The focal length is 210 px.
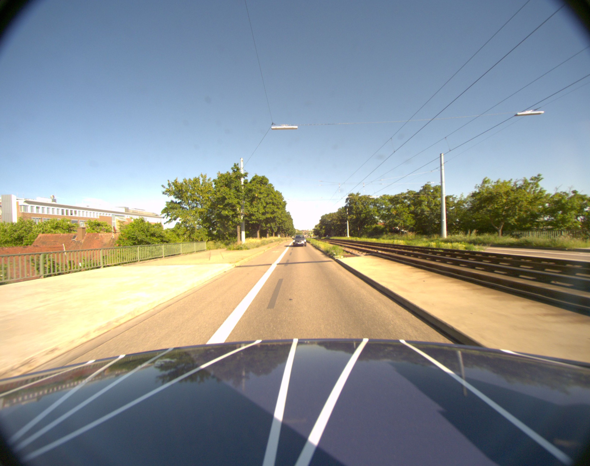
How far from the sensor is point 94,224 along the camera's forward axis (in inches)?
2175

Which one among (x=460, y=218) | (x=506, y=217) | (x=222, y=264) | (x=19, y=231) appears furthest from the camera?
(x=19, y=231)

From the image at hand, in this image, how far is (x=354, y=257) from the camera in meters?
13.5

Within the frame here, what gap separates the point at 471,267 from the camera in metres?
7.19

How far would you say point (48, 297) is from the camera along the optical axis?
18.8 feet

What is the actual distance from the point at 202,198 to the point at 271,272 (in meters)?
23.7

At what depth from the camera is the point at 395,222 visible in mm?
35289

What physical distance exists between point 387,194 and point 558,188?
1337 inches

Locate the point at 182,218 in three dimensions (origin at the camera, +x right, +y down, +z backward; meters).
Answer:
(-13.53, -2.00, -24.68)

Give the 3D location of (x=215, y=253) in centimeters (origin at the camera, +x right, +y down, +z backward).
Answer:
(-724, 163, -1869)

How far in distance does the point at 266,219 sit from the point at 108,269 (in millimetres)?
25282

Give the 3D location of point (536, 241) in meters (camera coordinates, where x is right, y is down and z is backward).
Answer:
(17.85, 0.42, -15.39)

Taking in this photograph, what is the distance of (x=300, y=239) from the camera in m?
29.0

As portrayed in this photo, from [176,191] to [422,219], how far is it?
4037 cm

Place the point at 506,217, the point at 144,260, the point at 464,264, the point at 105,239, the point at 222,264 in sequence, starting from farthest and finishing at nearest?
the point at 105,239
the point at 506,217
the point at 144,260
the point at 222,264
the point at 464,264

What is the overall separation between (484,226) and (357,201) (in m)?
31.9

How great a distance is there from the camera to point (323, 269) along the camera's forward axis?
32.1 ft

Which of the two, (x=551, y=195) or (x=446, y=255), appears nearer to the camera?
(x=446, y=255)

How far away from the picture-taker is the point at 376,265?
9389 mm

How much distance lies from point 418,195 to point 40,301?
44807 millimetres

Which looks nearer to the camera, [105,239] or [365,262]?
[365,262]

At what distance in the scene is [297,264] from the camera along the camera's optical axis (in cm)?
1178

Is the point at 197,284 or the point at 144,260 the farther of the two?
the point at 144,260
